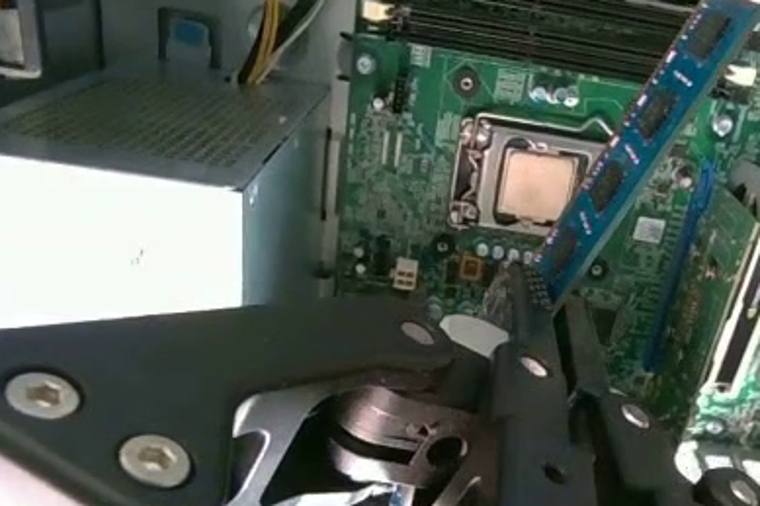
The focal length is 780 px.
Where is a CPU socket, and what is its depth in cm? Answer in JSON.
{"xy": [518, 170], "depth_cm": 34.4}
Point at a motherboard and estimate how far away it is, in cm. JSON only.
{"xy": [514, 24], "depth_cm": 31.3}
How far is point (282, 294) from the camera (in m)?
0.29
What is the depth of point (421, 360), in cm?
11.3
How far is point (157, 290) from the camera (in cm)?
22.4
